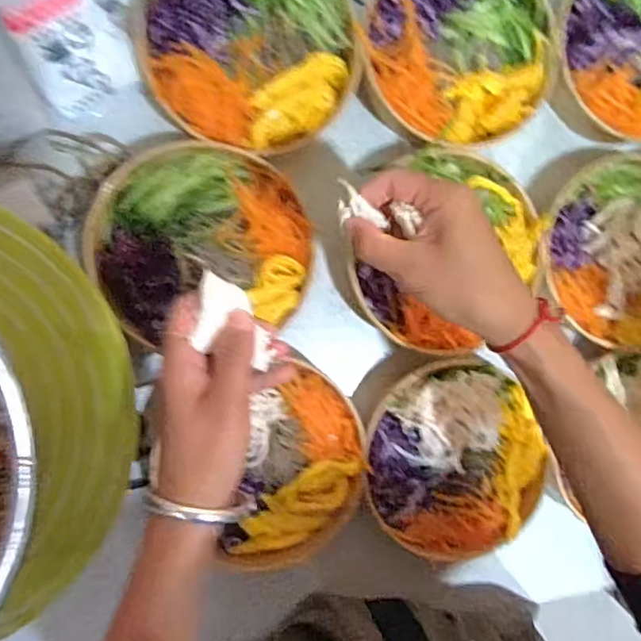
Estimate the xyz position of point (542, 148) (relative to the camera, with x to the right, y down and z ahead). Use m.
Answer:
(0.220, -0.171, 0.564)

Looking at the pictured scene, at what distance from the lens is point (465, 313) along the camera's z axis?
0.31m

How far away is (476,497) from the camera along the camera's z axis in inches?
20.55

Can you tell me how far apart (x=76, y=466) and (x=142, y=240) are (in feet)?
0.58

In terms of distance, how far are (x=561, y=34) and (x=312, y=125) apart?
24.5 cm

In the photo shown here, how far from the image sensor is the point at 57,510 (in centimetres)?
36.2

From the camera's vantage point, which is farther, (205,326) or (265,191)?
(265,191)

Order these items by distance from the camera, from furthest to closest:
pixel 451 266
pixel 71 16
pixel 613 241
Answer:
pixel 613 241, pixel 71 16, pixel 451 266

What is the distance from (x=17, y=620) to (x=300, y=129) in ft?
1.28

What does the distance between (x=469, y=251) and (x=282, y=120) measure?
0.23 metres

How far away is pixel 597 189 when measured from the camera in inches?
20.70

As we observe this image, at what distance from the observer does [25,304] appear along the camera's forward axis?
34.6cm

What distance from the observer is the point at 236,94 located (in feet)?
1.48

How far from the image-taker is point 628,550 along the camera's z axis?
322 mm

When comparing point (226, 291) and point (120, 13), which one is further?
point (120, 13)

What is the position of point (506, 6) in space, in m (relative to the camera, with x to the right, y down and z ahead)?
(0.163, -0.276, 0.493)

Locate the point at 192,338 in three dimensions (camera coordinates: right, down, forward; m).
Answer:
(-0.070, 0.009, 0.315)

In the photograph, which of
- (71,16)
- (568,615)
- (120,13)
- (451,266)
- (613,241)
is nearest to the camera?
(451,266)

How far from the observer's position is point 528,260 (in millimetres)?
511

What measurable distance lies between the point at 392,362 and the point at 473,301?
232 mm

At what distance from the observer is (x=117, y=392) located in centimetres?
36.5

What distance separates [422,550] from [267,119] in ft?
1.28

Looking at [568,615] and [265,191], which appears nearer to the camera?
[265,191]
